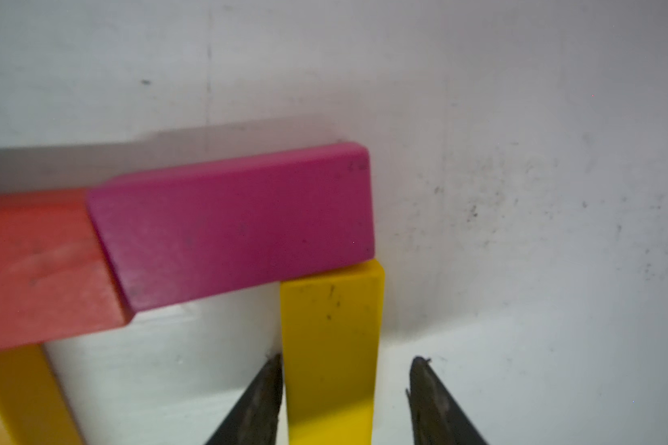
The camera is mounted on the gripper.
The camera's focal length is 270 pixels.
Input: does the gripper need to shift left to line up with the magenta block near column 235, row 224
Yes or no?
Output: yes
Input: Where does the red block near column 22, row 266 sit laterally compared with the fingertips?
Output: left 5.9 cm
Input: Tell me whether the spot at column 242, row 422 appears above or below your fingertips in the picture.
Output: below
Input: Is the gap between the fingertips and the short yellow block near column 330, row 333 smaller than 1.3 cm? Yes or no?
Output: no
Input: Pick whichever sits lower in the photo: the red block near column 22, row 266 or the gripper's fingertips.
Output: the gripper's fingertips
